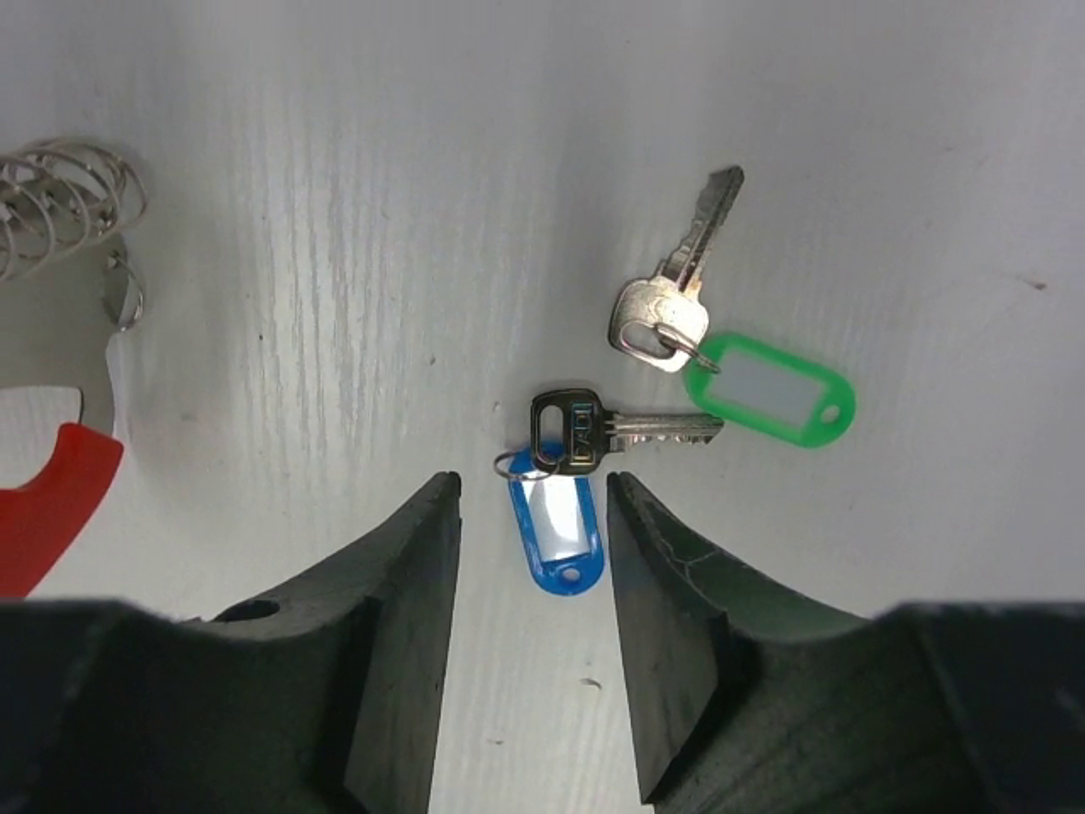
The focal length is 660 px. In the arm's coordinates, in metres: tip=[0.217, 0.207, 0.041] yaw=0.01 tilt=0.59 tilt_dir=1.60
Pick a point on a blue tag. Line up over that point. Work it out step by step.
Blue tag: at (560, 512)
Where the gripper would land: (535, 437)
Offset right in the image ≈ 0.007 m
Offset up in the image ≈ -0.024 m
Image right, in the arm's axes = (cos(yaw), sin(yaw)) = (cos(0.01), sin(0.01)) = (1.000, 0.010)
Image up, in the arm's axes = (-sin(yaw), cos(yaw)) = (-0.010, 1.000)
Move = offset right × image right + offset up × image up = 0.007 × (1.000, 0.010) + (-0.024) × (-0.010, 1.000) = (0.007, -0.024) m
New position = tip + move = (0.217, 0.207) + (0.007, -0.024) = (0.224, 0.183) m
Distance to move = √(0.007² + (-0.024)²) = 0.025 m
Already lined up (within 0.02 m)? 0.025 ≥ 0.02, so no
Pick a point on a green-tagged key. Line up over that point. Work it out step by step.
Green-tagged key: at (770, 390)
Where the gripper would land: (535, 437)
Offset right in the image ≈ 0.062 m
Offset up in the image ≈ 0.013 m
Image right, in the arm's axes = (cos(yaw), sin(yaw)) = (cos(0.01), sin(0.01)) = (1.000, 0.010)
Image up, in the arm's axes = (-sin(yaw), cos(yaw)) = (-0.010, 1.000)
Move = offset right × image right + offset up × image up = 0.062 × (1.000, 0.010) + 0.013 × (-0.010, 1.000) = (0.062, 0.014) m
New position = tip + move = (0.217, 0.207) + (0.062, 0.014) = (0.279, 0.221) m
Distance to move = √(0.062² + 0.014²) = 0.064 m
Already lined up (within 0.02 m)? 0.064 ≥ 0.02, so no
